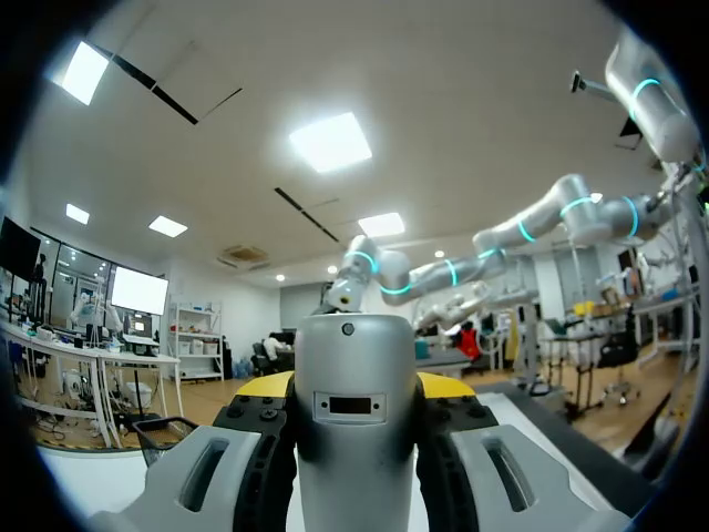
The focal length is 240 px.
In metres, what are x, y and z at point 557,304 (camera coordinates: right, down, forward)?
(4.317, 0.665, 3.754)

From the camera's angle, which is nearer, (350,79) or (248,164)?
(350,79)

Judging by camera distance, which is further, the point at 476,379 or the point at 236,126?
the point at 476,379

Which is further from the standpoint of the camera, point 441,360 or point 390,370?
point 441,360

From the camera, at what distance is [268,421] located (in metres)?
0.06

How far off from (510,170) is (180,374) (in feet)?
19.64

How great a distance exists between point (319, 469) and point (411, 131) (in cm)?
229.7

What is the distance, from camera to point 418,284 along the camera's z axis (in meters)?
0.73

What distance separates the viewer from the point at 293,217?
317.8 cm

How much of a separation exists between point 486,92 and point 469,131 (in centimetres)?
48.9

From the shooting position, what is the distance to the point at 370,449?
0.219 ft

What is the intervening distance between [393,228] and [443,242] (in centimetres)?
105.4

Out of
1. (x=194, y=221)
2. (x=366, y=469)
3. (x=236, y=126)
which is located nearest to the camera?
(x=366, y=469)

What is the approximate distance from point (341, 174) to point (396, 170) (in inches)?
23.46

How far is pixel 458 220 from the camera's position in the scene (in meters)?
3.41

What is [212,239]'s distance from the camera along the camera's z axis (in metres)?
3.48

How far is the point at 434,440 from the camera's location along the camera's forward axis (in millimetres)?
55

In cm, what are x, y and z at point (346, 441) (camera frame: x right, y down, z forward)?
(-0.5, 5.9, 6.8)

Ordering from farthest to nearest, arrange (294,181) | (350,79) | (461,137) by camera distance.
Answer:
(294,181) > (461,137) > (350,79)

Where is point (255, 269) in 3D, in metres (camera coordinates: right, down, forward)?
(-2.373, -0.089, 4.963)

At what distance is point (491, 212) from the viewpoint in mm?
3135

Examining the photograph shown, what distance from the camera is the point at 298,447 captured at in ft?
0.24

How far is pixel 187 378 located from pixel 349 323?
4825mm
